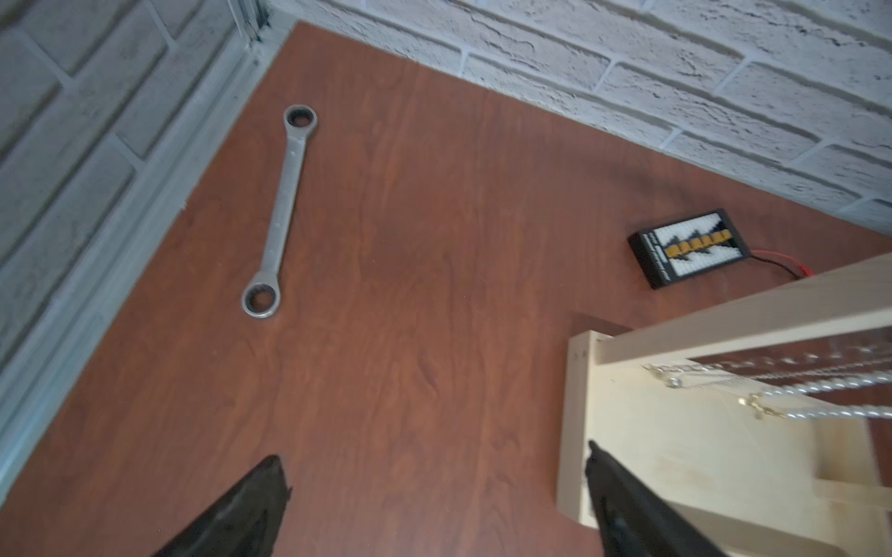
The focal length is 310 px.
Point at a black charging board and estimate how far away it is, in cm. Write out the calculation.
Pixel: (683, 248)
Endpoints: (679, 220), (698, 274)
Apparent size = √((698 - 679)² + (274 - 220)²) = 57 px
Actual size ≈ 6.5 cm
Distance = focal length × actual size / apparent size = 310 × 6.5 / 57 = 35.4 cm
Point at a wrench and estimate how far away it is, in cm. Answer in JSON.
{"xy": [261, 296], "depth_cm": 29.8}
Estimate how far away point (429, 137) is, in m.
0.393
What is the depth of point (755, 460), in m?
0.317
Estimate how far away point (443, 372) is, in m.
0.301
